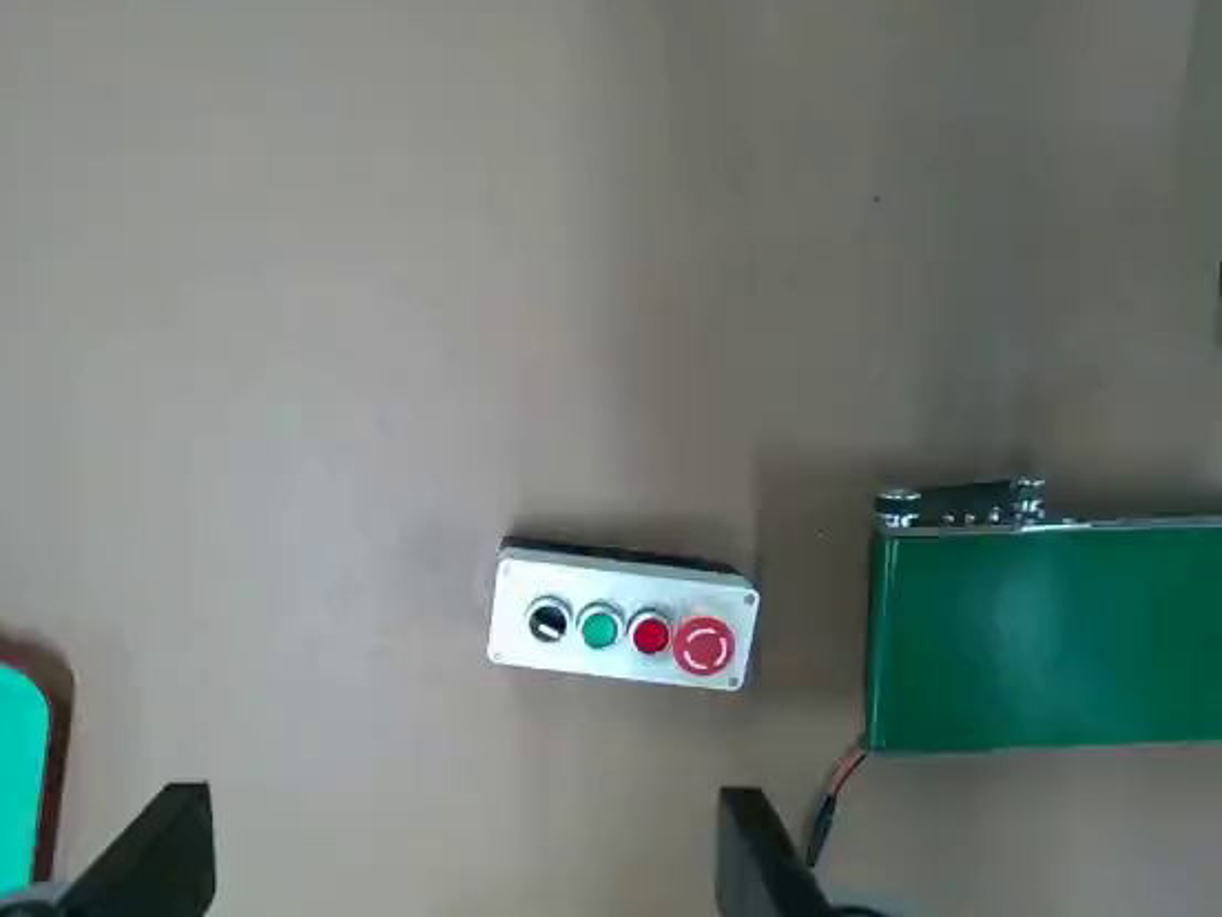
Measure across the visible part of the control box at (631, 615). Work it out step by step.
Real size ≈ 17.0 cm
Endpoints: (495, 599), (754, 631)
Size in the image = √((754 − 495)² + (631 − 599)²) = 261 px
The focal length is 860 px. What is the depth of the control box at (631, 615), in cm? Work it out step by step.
Depth = focal length × real size / size in the image = 860 × 17.0 / 261 = 56.0 cm
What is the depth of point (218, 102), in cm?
55.4
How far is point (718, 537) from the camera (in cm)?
61.6
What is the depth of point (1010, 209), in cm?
57.2
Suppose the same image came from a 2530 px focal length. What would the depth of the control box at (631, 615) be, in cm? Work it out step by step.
Depth = focal length × real size / size in the image = 2530 × 17.0 / 261 = 164.8 cm
